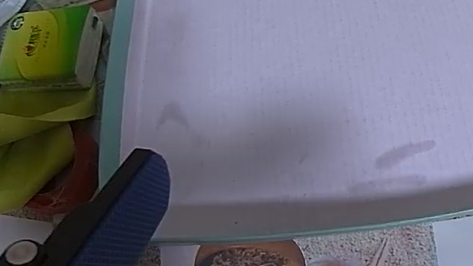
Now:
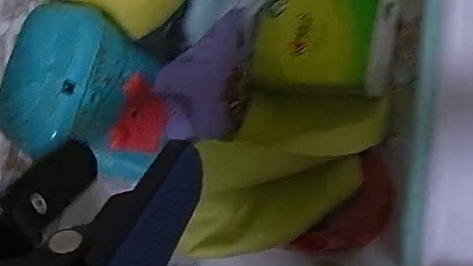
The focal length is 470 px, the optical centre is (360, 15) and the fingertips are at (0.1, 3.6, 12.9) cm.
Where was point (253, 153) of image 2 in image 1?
out of view
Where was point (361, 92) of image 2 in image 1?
[75, 83]
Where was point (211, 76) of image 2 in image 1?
out of view
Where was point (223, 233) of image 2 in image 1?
out of view
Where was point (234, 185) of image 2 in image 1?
out of view
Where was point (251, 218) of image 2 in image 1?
out of view
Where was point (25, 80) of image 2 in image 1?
out of view
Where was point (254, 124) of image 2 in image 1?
out of view
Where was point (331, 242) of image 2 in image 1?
[55, 199]
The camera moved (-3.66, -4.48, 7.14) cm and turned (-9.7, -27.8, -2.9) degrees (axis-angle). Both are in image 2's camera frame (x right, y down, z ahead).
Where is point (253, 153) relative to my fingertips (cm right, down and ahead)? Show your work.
In image 1: out of view, so can't triangulate
Depth by eye: about 17.1 cm
Right of the camera: about -4.1 cm
Down from the camera: about 5.3 cm
From the fingertips = (right, down, depth) - fingertips = (-4.1, 5.3, 17.1) - (0.1, 3.6, 12.9) = (-4.2, 1.7, 4.2) cm
Would the fingertips close on that exact spot? no
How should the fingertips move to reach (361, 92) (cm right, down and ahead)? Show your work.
In image 1: (75, 83)
Lens distortion: significant, but it mostly cancels in the depth
Corrected for the turn = (75, 83) rotated by (9.7, 27.8, 2.9) degrees = (332, -9)
Parallax in y = -9 - 92 = -101 px
Pixels from centre = -9 - 15 = -24 px
Depth = (focal length * move down - pixels from centre * move ahead) / parallax = (470 * (-4.48) - (-24) * 7.14) / (-101) = (-2105.6 - (-171.36)) / (-101) = -1934.24 / (-101) = 19.2 cm
Right of the camera = (x - centre x) * depth / focal length = (361 - 360) * 19.2 / 470 = 0.0 cm
Down from the camera = (y - centre y) * depth / focal length = (92 - 15) * 19.2 / 470 = 3.1 cm
From the fingertips = (right, down, depth) - fingertips = (0.0, 3.1, 19.2) - (0.1, 3.6, 12.9) = (-0.1, -0.5, 6.3) cm
Would the fingertips close on that exact spot? no
